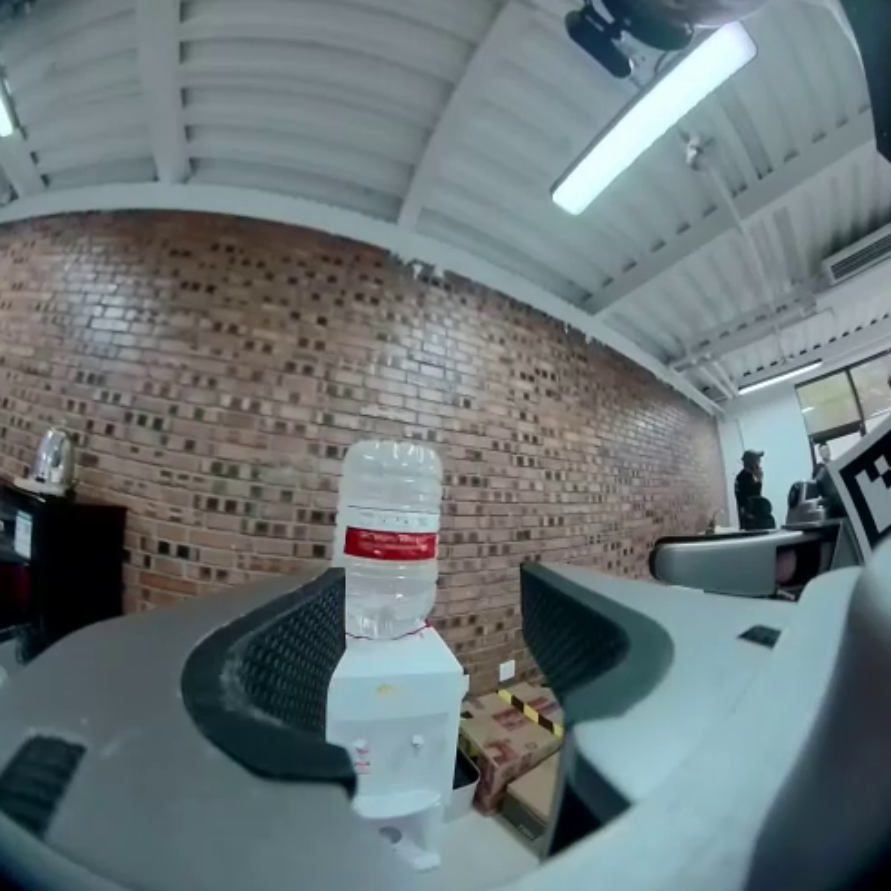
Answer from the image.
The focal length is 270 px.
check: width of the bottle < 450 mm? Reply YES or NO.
YES
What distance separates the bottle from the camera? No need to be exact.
550 mm
